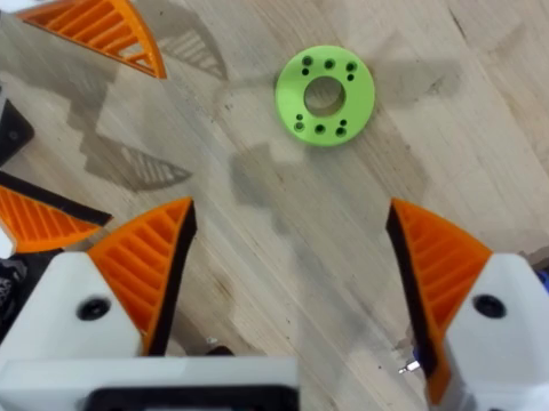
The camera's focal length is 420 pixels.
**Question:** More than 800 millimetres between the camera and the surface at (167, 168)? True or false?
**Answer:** false

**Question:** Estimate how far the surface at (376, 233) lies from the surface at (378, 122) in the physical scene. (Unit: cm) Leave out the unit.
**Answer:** 11.3

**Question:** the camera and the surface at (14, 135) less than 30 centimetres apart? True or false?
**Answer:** false

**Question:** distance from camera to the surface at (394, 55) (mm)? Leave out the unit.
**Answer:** 374

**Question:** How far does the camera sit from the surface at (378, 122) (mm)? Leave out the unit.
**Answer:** 393

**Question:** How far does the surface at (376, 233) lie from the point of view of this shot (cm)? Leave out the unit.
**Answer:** 42.8

